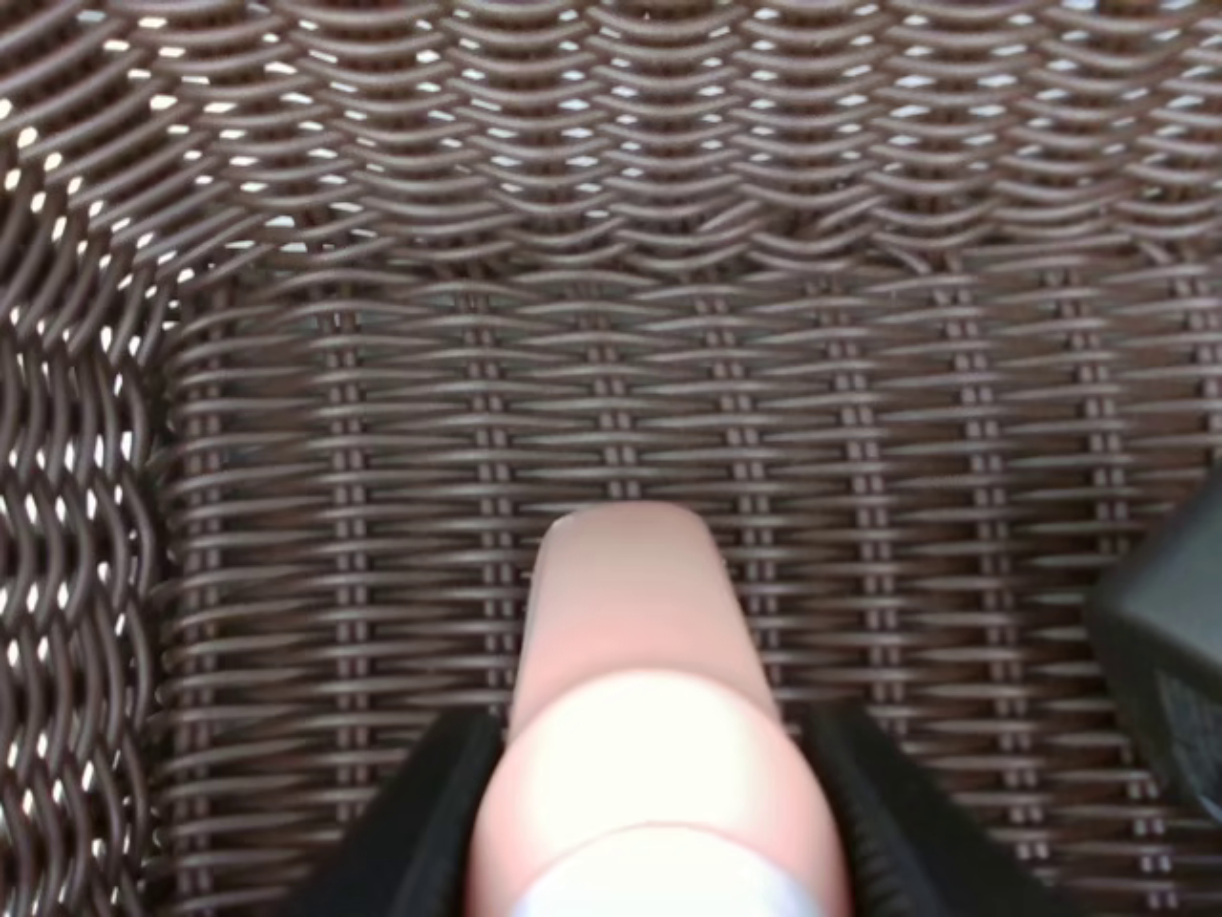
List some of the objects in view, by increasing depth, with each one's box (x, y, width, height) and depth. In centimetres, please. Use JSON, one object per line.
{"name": "black plastic object", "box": [1086, 470, 136, 350], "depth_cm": 15.2}
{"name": "brown wicker basket", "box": [0, 0, 1222, 917], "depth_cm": 20.3}

